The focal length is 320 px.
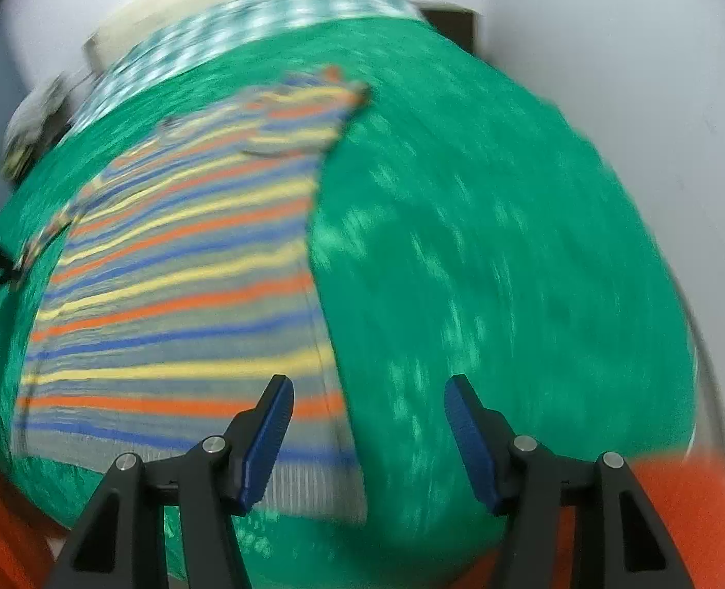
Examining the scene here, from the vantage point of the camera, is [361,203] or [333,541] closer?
[333,541]

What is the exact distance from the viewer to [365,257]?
0.224 metres

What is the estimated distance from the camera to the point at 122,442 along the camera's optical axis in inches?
6.50

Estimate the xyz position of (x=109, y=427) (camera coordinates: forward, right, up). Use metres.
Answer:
(0.171, -0.195, -0.101)

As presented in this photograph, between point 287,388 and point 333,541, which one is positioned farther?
point 333,541

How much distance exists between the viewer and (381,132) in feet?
0.992

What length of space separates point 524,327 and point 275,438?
161 mm

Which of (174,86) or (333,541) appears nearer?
(333,541)

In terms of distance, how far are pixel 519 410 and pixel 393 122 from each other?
0.983ft

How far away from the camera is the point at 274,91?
40.2 cm

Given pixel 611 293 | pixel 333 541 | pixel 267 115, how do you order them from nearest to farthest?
pixel 333 541
pixel 611 293
pixel 267 115

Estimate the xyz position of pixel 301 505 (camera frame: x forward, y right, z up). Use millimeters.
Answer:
(144, -34, -115)

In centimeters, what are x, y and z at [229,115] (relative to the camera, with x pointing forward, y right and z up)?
(38.3, -19.5, 26.0)

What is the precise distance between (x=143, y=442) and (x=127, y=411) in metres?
0.030

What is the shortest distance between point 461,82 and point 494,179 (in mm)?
217

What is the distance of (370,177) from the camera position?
10.53 inches

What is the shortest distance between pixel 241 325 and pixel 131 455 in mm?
146

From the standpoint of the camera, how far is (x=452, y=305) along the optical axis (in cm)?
19.8

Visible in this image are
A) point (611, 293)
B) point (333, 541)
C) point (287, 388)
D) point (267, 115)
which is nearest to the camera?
point (287, 388)

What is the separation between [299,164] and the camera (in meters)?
0.288

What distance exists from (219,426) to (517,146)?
348 mm

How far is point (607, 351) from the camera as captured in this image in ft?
0.545

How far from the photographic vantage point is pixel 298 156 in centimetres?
29.4
